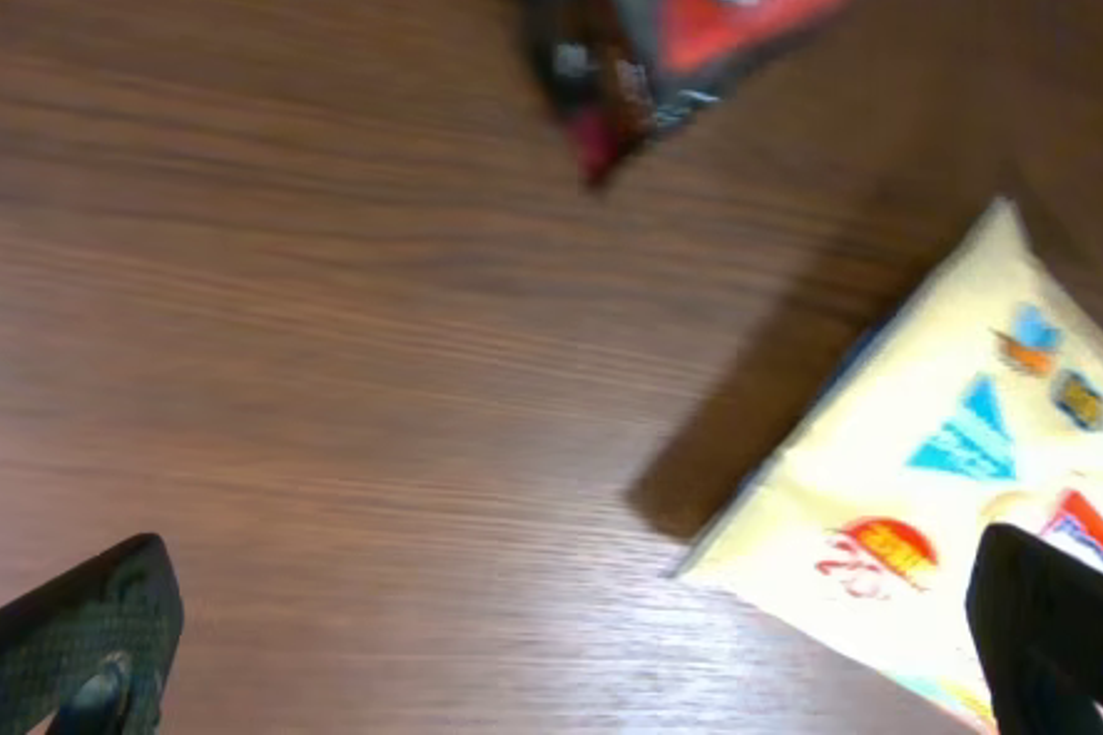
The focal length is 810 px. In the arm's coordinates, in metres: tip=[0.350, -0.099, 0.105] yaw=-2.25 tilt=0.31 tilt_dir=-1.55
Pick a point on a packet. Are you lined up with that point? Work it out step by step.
Packet: pixel (989, 419)
Where the gripper would land: (467, 310)
Offset right in the picture: about 0.135 m
Offset up in the picture: about -0.031 m
Picture right, in the arm's axes = (cos(yaw), sin(yaw)) = (cos(-2.25), sin(-2.25)) = (-0.628, -0.778)
Picture up, in the arm's axes = (-sin(yaw), cos(yaw)) = (0.778, -0.628)
Move = offset right * picture right + offset up * picture up = 0.135 * (-0.628, -0.778) + (-0.031) * (0.778, -0.628) = (-0.109, -0.086) m
Goal = tip + move = (0.350, -0.099) + (-0.109, -0.086) = (0.241, -0.185) m
Length of the move = sqrt((-0.109)^2 + (-0.086)^2) = 0.139 m
Lined up (within 0.02 m)? 0.139 >= 0.02, so no
